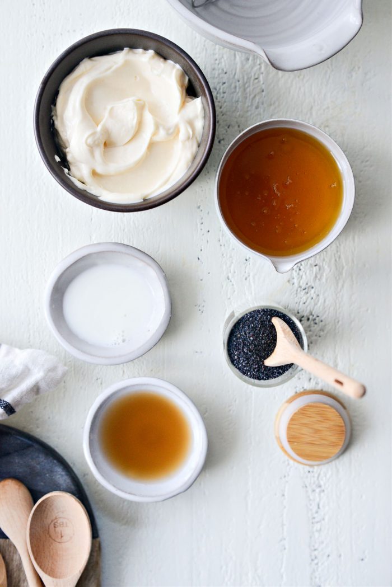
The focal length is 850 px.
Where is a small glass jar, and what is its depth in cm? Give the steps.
Pixel: (261, 381)
Edges: (242, 311), (281, 384)
Apparent size = √((281 − 242)² + (384 − 311)²) = 83 px
True size ≈ 6.2 cm
Depth = focal length × true size / apparent size = 850 × 6.2 / 83 = 63.5 cm
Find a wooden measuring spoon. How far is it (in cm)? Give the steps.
Pixel: (308, 362)
Edges: (272, 322), (363, 395)
Apparent size = √((363 − 272)² + (395 − 322)²) = 117 px
True size ≈ 8.1 cm
Depth = focal length × true size / apparent size = 850 × 8.1 / 117 = 58.8 cm
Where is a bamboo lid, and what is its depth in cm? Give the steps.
Pixel: (312, 428)
Edges: (275, 429), (350, 427)
Apparent size = √((350 − 275)² + (429 − 427)²) = 75 px
True size ≈ 5.6 cm
Depth = focal length × true size / apparent size = 850 × 5.6 / 75 = 63.5 cm
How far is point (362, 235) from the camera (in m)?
0.653
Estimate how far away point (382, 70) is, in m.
0.648
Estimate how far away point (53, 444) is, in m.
0.648
